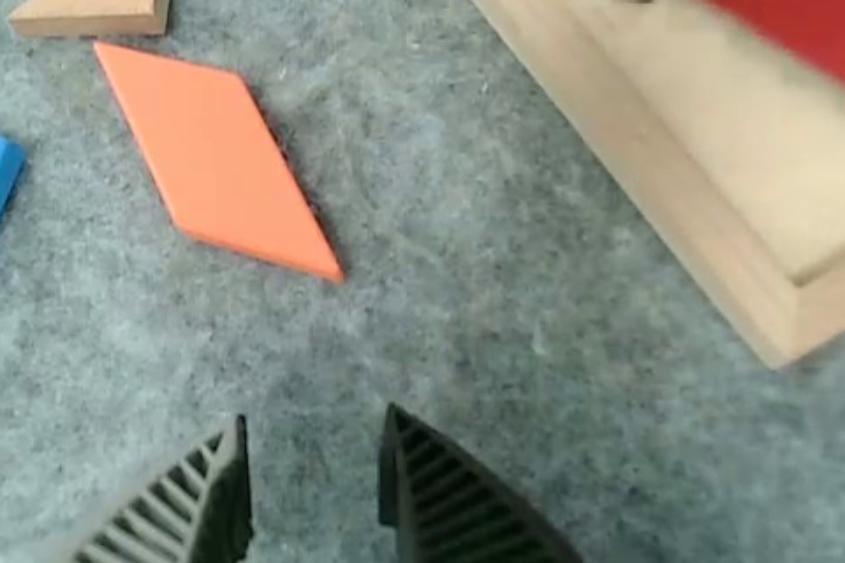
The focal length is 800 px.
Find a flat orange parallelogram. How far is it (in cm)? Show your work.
Position in the image: (215, 155)
Endpoints: (161, 191), (271, 133)
Span in the image = sqrt((271 - 161)^2 + (191 - 133)^2) = 124 px
Real span ≈ 2.6 cm
Depth = focal length * real span / span in the image = 800 * 2.6 / 124 = 16.8 cm
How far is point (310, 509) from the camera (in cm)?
15.7
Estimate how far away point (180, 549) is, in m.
0.096
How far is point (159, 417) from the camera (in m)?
0.165
